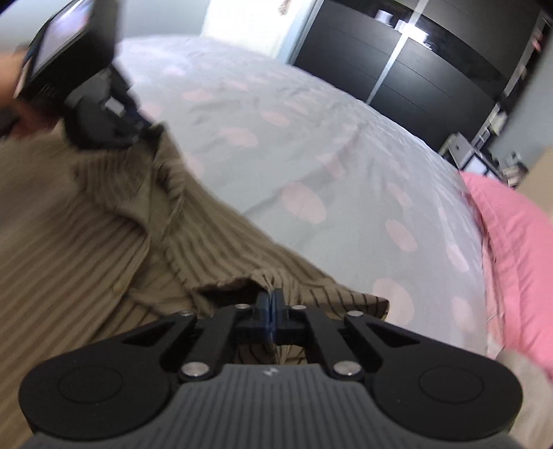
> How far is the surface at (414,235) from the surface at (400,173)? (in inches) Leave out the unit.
9.4
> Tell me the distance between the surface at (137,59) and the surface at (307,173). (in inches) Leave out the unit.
25.5
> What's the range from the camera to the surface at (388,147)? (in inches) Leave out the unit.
27.7
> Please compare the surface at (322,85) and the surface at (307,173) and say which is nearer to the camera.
surface at (307,173)
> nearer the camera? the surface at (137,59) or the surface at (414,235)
surface at (414,235)
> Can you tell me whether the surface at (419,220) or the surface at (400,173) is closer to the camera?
surface at (419,220)
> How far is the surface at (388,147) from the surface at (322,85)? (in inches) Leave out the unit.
18.3
